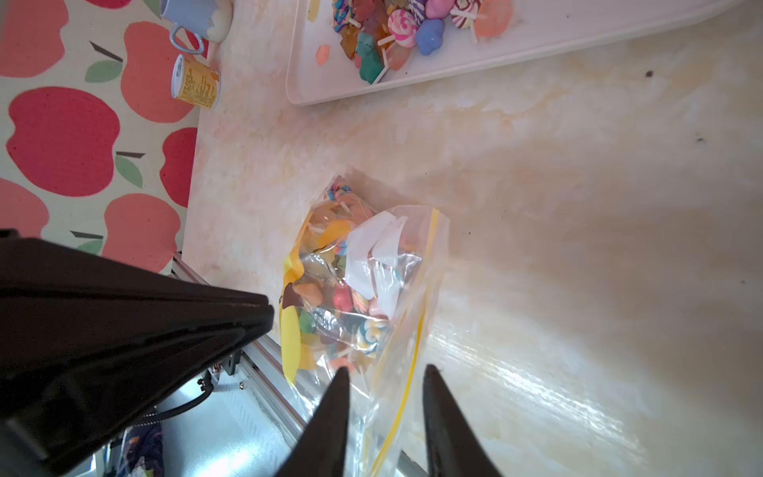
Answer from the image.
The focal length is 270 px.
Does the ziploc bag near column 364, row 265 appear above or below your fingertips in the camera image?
above
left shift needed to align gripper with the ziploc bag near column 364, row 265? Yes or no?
yes
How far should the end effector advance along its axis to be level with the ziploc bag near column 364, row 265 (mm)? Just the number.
65
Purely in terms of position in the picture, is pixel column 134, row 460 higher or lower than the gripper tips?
lower
